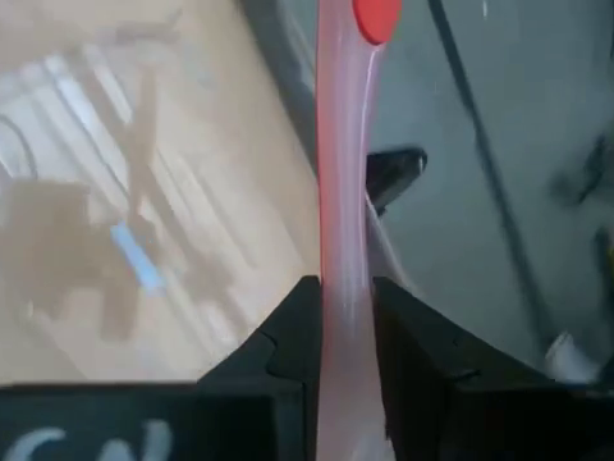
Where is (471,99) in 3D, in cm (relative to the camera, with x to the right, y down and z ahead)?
(63.5, -50.8, 162.0)

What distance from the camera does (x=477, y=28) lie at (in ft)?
5.360

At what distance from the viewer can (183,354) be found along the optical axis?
242 mm

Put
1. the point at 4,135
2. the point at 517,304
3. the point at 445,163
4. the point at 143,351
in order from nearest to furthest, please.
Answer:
the point at 4,135, the point at 143,351, the point at 445,163, the point at 517,304

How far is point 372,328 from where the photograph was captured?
94mm

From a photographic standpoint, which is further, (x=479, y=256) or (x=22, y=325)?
(x=479, y=256)

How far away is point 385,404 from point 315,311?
25 millimetres

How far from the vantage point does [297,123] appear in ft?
0.938

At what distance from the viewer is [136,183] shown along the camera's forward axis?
23.0cm

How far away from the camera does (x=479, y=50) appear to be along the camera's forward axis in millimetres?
1636

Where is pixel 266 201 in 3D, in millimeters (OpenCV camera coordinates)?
(-27, -19, 272)

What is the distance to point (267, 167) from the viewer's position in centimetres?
27.3

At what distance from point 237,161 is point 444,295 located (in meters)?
1.434

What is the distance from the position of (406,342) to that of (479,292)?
172.9cm

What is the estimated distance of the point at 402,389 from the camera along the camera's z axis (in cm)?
7.7

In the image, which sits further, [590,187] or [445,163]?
[590,187]

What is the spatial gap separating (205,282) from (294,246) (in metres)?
0.066
